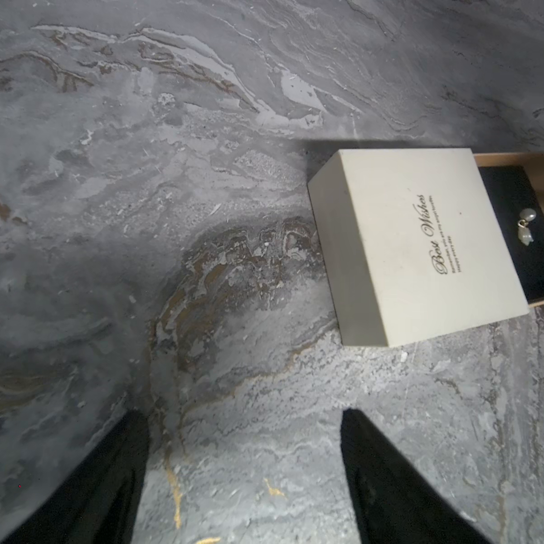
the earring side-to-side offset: right by 178 millimeters
